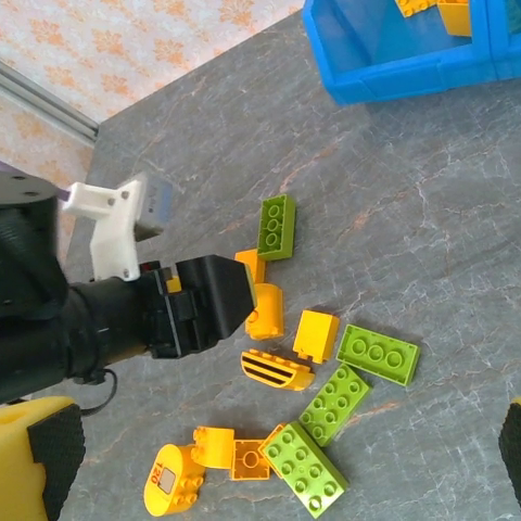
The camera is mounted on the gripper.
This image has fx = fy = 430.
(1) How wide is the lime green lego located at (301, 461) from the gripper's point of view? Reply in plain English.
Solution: The lime green lego located at (301, 461): about 0.035 meters.
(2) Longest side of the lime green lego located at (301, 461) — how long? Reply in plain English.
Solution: close to 0.062 meters
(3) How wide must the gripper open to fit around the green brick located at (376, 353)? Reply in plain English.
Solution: 0.032 meters wide.
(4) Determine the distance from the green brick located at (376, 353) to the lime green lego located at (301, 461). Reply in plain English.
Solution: Just about 0.102 meters.
